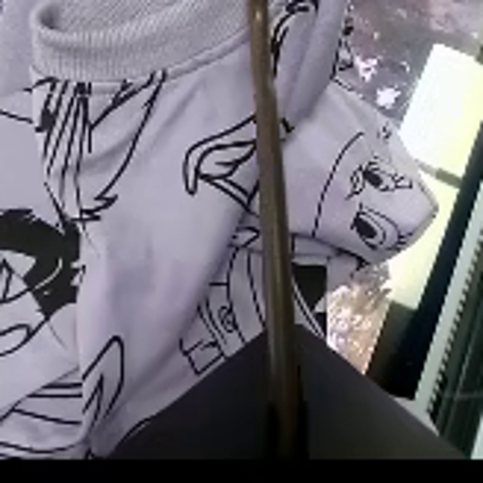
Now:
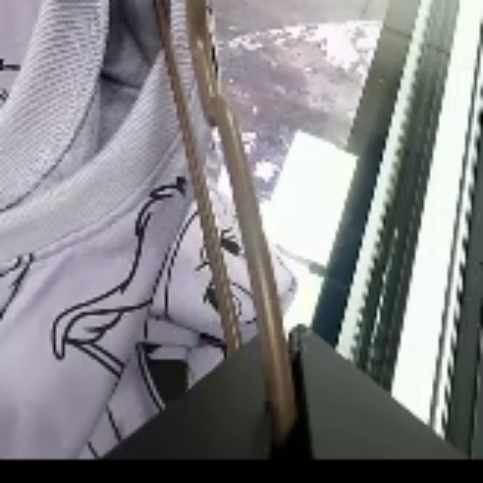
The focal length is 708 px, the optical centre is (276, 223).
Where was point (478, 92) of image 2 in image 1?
out of view
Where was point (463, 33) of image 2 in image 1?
out of view
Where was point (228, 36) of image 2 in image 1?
out of view
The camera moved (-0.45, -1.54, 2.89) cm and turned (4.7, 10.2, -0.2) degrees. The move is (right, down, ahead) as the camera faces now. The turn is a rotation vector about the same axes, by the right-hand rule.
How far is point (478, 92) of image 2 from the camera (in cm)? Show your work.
In image 1: out of view, so can't triangulate
Depth ≈ 60.9 cm
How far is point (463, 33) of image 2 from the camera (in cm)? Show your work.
In image 1: out of view, so can't triangulate
Depth ≈ 66.8 cm
